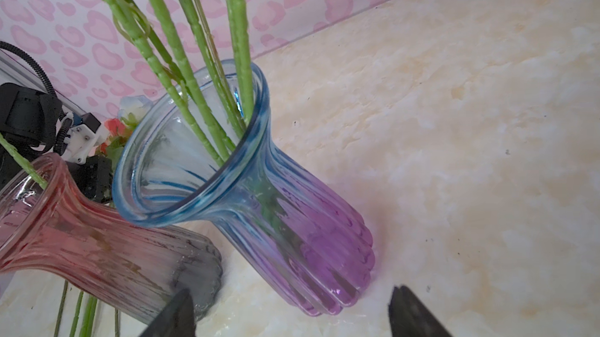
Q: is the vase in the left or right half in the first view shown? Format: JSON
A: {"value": "left"}
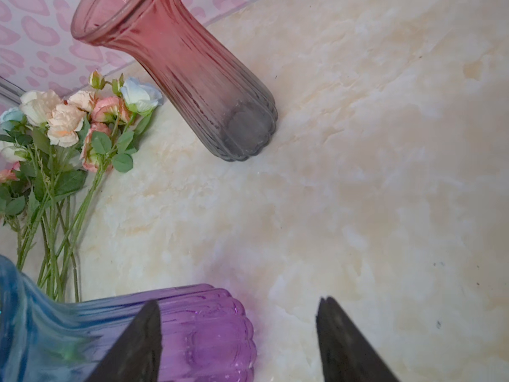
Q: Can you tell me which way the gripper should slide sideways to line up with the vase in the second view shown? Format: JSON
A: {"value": "left"}
